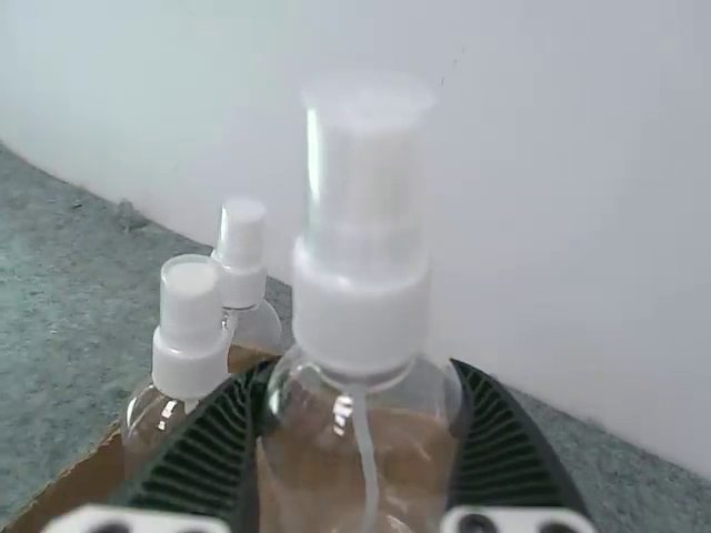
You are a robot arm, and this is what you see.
Please report the distance between the lens and the spot at (262, 172). (in cm) Digits only.
=> 40.6
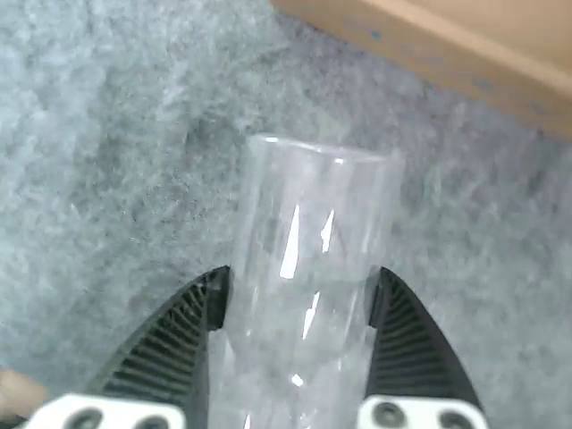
Please report the distance between the lens and the spot at (528, 378). (in cm) Digits only.
=> 19.4
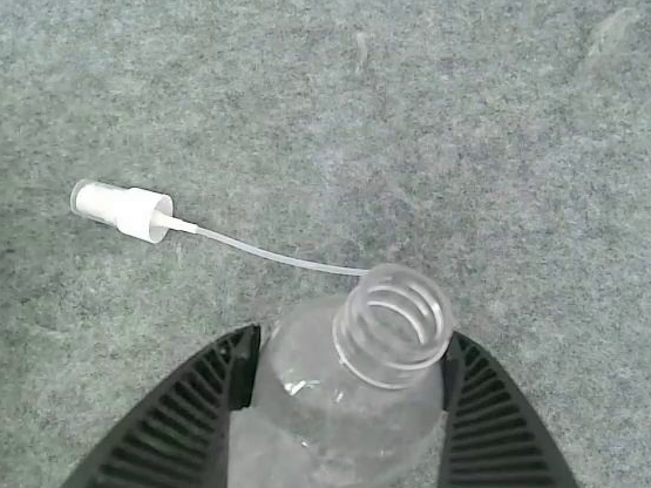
Please report the distance between the lens and the spot at (599, 226). (in cm) Digits only.
=> 28.6
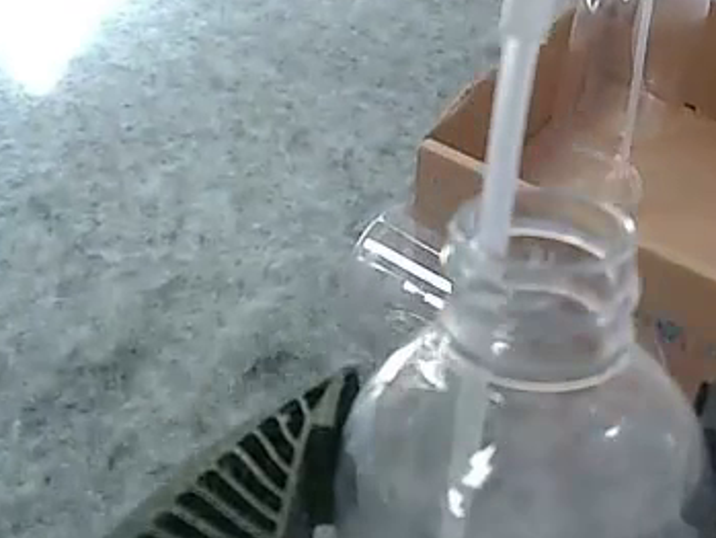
Please report the distance between the lens and the spot at (304, 282). (in cm) Digits only.
=> 32.3
